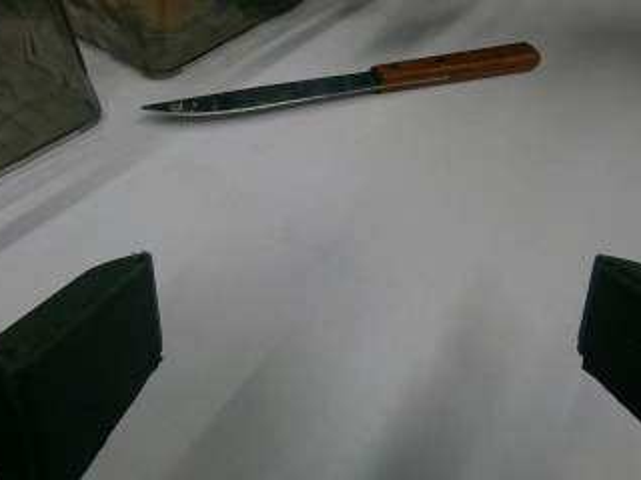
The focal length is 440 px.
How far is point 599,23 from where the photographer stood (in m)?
0.285

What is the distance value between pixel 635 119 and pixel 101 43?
272 millimetres

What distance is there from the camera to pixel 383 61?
233 mm

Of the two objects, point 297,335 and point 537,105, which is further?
point 537,105

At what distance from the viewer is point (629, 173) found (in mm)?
192

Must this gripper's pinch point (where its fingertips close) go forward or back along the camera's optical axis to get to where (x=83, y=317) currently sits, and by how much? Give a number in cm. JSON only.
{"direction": "back", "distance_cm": 5.0}

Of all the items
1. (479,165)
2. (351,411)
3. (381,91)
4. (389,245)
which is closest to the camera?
(351,411)

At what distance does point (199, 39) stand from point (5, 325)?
0.499 feet

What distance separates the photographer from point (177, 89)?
204 millimetres

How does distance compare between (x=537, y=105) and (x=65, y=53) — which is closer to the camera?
(x=65, y=53)

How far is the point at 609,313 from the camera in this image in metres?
0.075

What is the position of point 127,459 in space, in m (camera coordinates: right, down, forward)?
(-0.048, 0.055, 0.109)

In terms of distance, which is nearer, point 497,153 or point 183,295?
point 183,295

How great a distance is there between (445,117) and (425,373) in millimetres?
129

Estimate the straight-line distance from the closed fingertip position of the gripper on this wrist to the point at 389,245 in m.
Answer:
0.045

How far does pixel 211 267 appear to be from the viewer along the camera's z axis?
145 millimetres

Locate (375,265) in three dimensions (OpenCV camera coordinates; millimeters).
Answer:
(19, 9, 151)

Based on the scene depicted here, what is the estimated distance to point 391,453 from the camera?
0.374 ft

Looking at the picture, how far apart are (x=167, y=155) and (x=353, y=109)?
8.7 centimetres

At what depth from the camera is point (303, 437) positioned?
0.378ft

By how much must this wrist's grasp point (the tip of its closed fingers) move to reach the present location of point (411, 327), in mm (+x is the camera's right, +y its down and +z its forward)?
(17, 20, 24)

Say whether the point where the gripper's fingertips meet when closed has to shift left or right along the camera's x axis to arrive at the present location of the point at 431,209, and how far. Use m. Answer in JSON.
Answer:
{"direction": "right", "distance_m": 0.031}

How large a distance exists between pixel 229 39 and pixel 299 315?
16.4 centimetres

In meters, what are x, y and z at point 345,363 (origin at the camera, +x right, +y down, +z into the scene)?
(0.007, 0.036, 0.128)

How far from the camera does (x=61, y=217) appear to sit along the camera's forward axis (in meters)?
0.154

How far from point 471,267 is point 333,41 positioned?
0.157 meters

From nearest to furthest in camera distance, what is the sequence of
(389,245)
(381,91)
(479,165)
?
(389,245), (479,165), (381,91)
